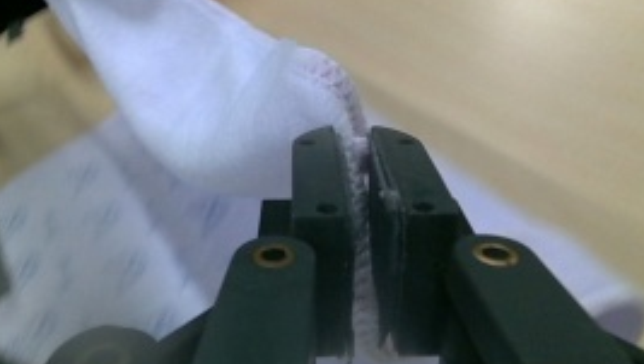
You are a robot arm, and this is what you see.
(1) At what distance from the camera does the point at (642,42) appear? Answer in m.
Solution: 0.324 metres.
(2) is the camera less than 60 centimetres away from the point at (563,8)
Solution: Yes.
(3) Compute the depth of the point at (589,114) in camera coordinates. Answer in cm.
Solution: 30.1 centimetres.
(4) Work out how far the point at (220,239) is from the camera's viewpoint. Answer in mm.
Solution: 314 millimetres.
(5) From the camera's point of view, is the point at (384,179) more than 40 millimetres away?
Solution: Yes.
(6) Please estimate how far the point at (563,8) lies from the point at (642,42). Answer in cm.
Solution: 6.0 centimetres.
